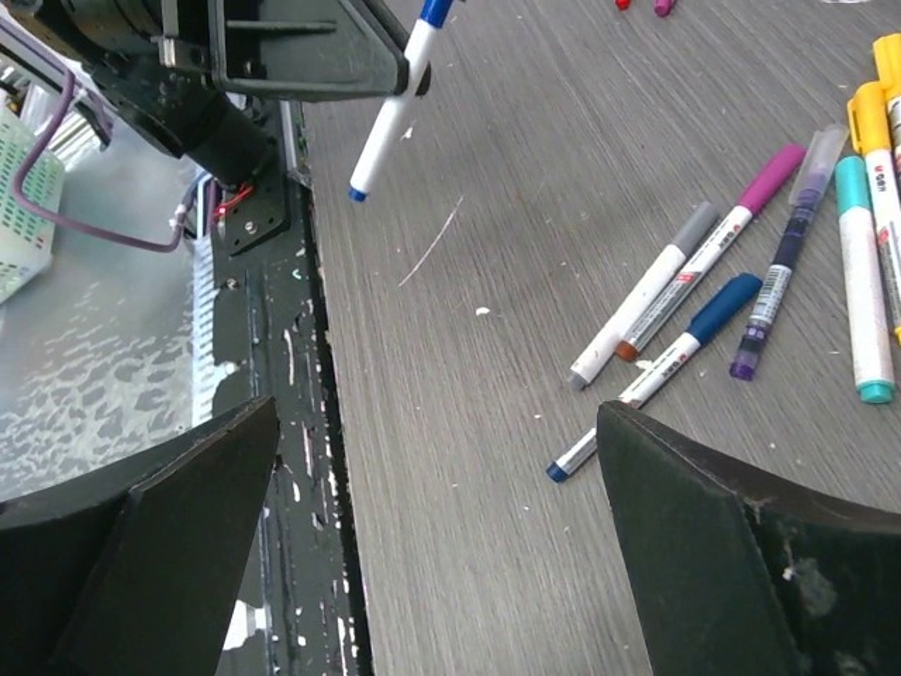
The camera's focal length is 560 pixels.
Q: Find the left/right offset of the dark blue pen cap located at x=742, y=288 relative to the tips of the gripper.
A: Right 149 millimeters.
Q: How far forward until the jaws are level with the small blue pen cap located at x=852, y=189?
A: 143 millimeters.
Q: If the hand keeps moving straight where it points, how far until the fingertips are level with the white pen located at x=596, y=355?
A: 101 millimeters.
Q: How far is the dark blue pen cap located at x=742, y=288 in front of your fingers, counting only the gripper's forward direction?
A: 111 millimeters.
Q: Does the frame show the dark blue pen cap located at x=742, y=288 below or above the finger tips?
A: Above.
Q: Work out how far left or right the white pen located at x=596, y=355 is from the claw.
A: Right 83 millimeters.
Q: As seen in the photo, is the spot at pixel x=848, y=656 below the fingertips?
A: Yes.
